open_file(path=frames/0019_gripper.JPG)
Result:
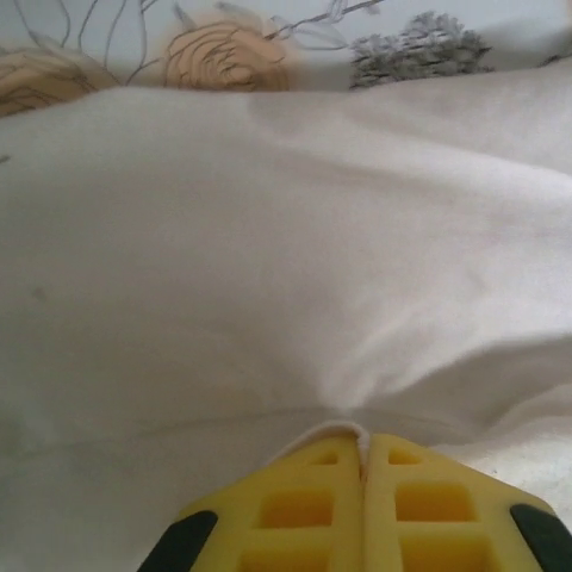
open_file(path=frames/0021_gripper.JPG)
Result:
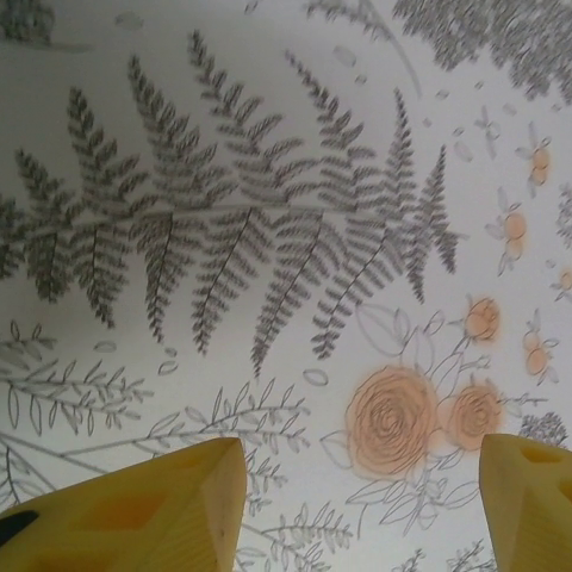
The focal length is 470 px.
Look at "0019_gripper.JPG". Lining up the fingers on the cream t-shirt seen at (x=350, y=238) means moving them 0.003 m to the left and 0.036 m up.
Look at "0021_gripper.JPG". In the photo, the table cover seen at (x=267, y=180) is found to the left of the gripper.
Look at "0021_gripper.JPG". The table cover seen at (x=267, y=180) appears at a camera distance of 0.145 m.
